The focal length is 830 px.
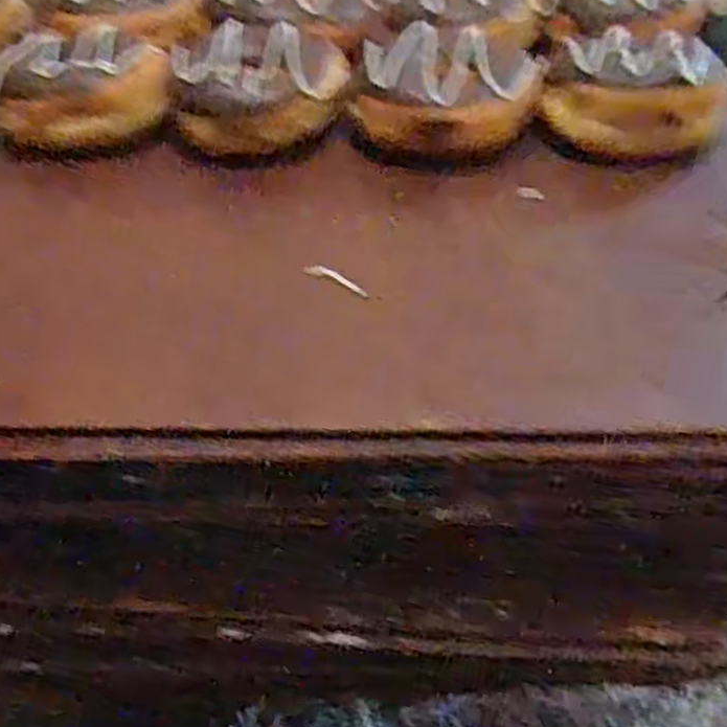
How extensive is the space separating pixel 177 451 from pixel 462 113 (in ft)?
0.763

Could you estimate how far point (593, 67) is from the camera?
1.534 ft

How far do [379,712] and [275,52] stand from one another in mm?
612

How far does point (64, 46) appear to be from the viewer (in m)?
0.487

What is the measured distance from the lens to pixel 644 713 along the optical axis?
83.3 centimetres

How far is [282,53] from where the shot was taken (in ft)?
1.578

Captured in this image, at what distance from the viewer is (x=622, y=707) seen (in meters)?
0.833

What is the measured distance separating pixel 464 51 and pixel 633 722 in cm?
66.3

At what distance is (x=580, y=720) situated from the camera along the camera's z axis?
0.820 m

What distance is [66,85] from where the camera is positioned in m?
0.458

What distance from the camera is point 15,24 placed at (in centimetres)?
53.5

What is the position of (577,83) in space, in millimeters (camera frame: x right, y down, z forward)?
(110, -145, 464)

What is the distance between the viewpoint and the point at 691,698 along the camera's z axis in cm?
84.6

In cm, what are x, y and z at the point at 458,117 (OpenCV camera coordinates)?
(4.8, -12.5, 45.2)

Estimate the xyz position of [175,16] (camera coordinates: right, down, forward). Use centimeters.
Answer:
(-11.7, -21.1, 52.6)
